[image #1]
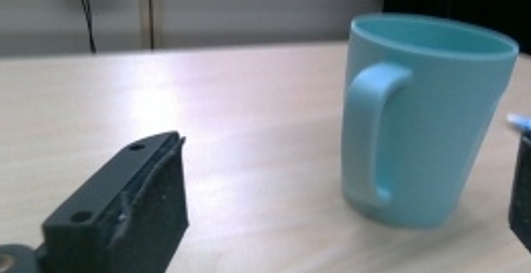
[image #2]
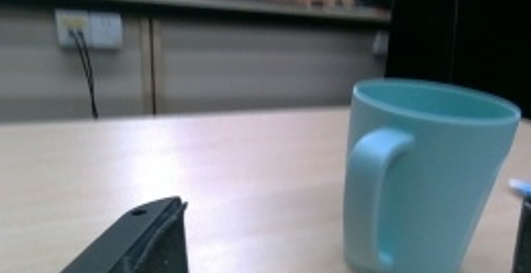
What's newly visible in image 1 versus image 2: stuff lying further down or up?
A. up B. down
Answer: B. down
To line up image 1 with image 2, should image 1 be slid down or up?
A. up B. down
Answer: B. down
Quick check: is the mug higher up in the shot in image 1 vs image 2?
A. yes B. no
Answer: A. yes
